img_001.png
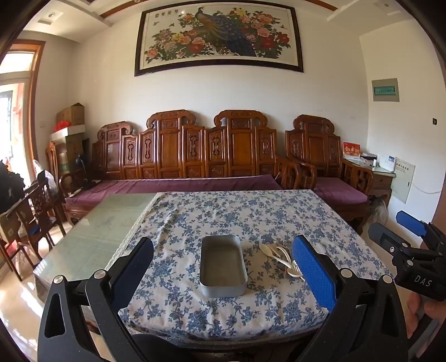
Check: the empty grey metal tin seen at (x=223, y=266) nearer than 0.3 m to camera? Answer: no
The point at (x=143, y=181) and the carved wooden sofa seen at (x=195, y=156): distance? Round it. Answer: approximately 0.6 m
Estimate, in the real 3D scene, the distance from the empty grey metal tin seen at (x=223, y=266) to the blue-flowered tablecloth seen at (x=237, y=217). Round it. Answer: approximately 0.3 m
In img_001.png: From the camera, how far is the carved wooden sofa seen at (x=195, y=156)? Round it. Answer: approximately 1.6 m
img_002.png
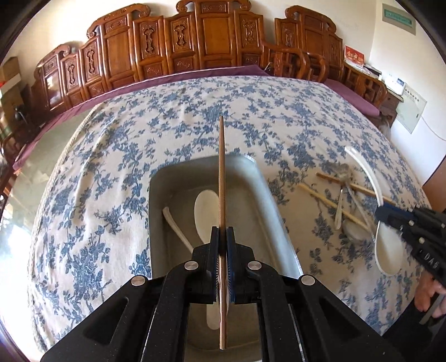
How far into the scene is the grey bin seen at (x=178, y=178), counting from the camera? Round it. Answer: approximately 0.2 m
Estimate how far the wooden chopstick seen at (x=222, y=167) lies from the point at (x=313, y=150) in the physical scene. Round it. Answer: approximately 0.2 m
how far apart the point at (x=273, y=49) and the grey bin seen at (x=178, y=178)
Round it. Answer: approximately 1.1 m
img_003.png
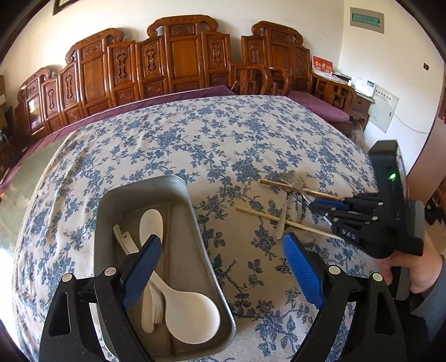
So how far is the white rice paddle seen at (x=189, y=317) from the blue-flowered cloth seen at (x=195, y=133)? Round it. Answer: approximately 0.4 m
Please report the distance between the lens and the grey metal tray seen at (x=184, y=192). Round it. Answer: approximately 0.2 m
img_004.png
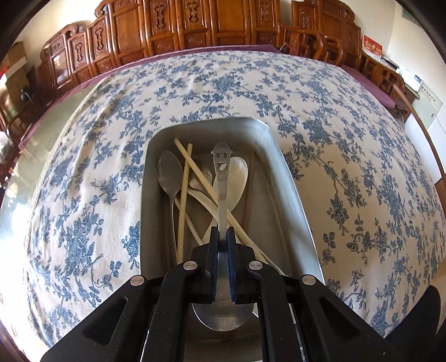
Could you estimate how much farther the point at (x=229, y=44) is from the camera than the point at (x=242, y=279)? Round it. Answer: approximately 0.8 m
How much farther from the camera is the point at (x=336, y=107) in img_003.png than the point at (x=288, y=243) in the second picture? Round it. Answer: 0.9 m
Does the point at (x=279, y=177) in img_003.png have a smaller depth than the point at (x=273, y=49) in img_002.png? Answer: yes
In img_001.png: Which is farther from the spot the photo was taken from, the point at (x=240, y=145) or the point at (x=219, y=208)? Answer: the point at (x=240, y=145)
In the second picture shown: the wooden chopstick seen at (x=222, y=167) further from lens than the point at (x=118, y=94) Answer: no
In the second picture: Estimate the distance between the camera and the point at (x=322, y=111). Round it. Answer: approximately 0.4 m
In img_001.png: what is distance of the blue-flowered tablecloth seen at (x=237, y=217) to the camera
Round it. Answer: approximately 0.8 m
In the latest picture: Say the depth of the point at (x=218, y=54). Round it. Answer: approximately 0.4 m
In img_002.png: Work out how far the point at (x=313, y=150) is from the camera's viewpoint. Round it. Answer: approximately 0.3 m
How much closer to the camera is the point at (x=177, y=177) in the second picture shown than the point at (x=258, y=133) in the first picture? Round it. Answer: 1.4 m
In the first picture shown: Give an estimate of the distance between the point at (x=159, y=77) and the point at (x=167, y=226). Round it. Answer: approximately 1.6 m
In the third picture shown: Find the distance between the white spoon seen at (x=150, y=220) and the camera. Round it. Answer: approximately 0.2 m
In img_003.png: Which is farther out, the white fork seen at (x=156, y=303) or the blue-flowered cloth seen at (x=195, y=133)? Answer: the blue-flowered cloth
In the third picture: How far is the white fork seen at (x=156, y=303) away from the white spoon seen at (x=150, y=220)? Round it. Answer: approximately 0.1 m
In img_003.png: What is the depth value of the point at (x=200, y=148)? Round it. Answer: approximately 0.3 m
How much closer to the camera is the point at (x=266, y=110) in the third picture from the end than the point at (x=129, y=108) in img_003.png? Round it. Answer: 0.5 m
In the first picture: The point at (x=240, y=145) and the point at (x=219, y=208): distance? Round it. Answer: approximately 0.9 m
